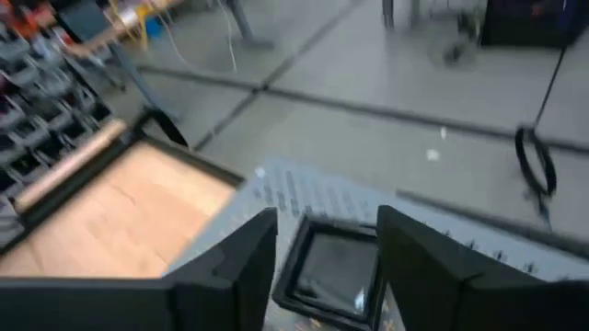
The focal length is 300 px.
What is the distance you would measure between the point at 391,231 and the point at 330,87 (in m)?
2.133

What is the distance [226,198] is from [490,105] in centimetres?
163.4

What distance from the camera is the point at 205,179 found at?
55.6 centimetres

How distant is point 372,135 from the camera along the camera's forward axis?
1.694 meters

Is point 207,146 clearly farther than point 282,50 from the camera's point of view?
No

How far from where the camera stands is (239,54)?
296.7 cm

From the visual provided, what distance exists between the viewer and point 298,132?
1904 millimetres

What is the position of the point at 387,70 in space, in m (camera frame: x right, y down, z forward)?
(0.644, -0.676, 2.075)

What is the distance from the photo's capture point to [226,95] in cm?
249.9

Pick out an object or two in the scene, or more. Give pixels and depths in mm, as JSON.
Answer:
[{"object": "square plate", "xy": [337, 267], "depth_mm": 184}]

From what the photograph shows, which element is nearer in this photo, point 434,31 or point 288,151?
point 288,151

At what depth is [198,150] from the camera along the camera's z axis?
2.086 metres

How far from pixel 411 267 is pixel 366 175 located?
1478mm

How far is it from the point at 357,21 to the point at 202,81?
154.7 cm

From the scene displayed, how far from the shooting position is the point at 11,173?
5.703ft

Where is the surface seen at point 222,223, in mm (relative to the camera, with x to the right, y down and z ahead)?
(-67, 52, 272)

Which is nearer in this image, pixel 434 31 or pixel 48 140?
pixel 48 140

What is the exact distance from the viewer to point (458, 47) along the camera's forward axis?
1.988 metres
